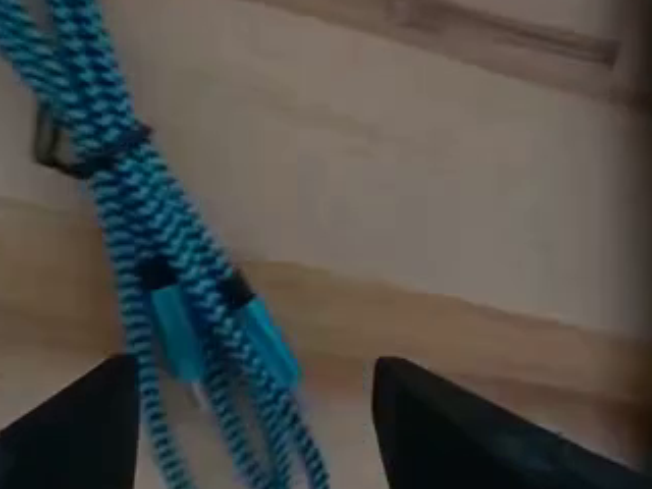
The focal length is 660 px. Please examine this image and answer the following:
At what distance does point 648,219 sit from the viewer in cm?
14.4

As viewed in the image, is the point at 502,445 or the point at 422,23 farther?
the point at 422,23

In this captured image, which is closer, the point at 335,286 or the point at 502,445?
the point at 502,445

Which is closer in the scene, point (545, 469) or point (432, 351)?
point (545, 469)

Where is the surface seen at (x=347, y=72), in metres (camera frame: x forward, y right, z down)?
(0.125, 0.003, -0.031)

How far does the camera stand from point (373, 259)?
13.2 cm

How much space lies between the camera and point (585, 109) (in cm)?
13.7

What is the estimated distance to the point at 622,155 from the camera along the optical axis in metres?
0.140

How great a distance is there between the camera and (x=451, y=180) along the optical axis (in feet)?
0.437

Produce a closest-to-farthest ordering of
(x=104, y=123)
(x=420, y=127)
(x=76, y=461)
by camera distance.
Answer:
(x=76, y=461) < (x=104, y=123) < (x=420, y=127)

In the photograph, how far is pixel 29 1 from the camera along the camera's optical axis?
0.351 feet

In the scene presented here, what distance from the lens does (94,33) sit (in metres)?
0.106

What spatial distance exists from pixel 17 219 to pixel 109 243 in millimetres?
20

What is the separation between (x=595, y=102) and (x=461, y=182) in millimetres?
29

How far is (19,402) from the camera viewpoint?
0.121m

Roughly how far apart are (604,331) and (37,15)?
4.94 inches

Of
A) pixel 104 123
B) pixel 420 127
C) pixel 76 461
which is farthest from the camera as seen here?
pixel 420 127

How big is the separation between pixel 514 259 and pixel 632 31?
47mm

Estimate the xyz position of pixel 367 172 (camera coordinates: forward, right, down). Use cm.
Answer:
(12.9, 0.7, -1.4)

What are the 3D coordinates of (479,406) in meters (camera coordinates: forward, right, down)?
(0.089, 0.019, 0.021)

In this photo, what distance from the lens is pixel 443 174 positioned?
13.3cm

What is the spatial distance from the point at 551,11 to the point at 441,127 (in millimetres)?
28

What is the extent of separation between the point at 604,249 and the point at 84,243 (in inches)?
4.03
